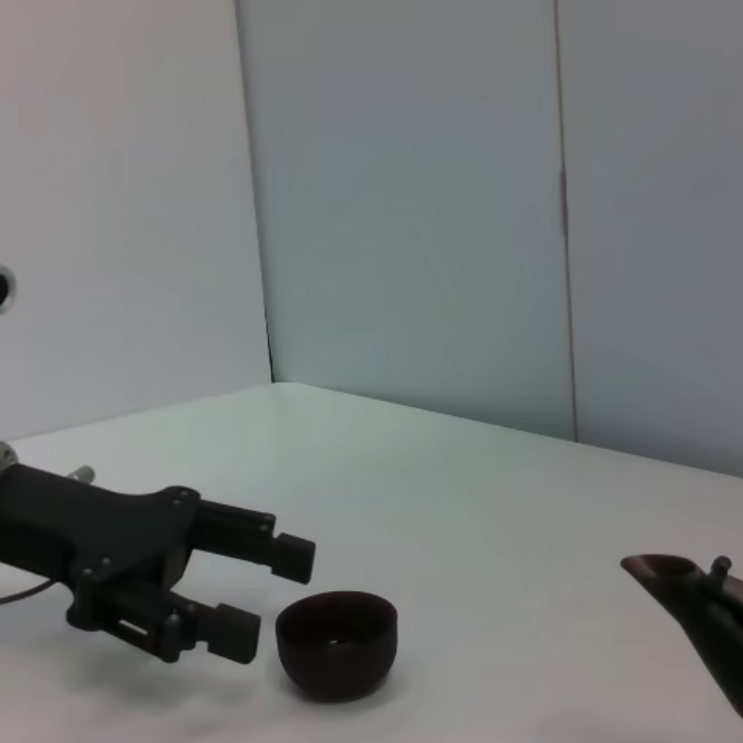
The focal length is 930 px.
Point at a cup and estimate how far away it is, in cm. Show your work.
Pixel: (338, 640)
Edges: (277, 647), (397, 647)
Size in the image = 397 - 277 = 120 px
Actual size: about 4.9 cm
Distance = focal length * actual size / size in the image = 930 * 4.9 / 120 = 38.0 cm
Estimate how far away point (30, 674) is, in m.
0.424
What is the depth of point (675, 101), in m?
0.603
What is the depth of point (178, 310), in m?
0.939
